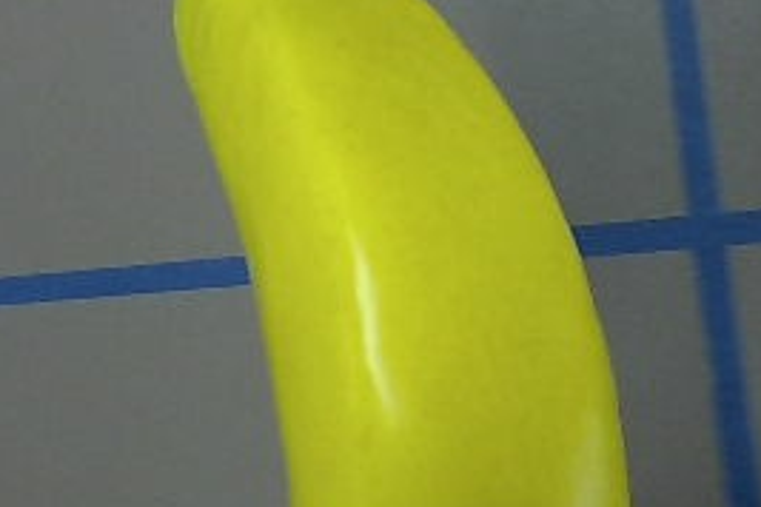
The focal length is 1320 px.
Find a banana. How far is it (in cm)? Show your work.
Pixel: (423, 286)
Edge pixels: (274, 376), (601, 326)
Size in pixels = sqrt((601 - 274)^2 + (376 - 326)^2) = 331 px
Physical size ≈ 4.0 cm
Depth = focal length * physical size / size in pixels = 1320 * 4.0 / 331 = 16.0 cm
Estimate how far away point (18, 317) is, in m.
0.463
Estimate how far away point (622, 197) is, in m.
0.412
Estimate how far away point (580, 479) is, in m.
0.146
